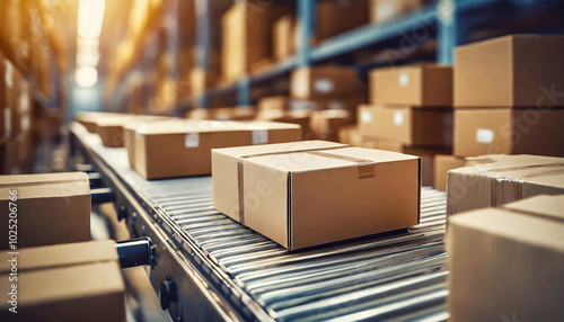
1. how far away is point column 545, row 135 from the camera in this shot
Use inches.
75.8 inches
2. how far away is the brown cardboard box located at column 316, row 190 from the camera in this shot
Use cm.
137.8 centimetres
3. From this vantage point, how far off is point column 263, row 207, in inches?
56.9 inches
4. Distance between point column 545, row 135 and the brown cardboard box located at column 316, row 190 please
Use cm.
91.4 centimetres
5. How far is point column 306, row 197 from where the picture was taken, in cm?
136.7 centimetres
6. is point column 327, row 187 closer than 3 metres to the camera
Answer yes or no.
Yes
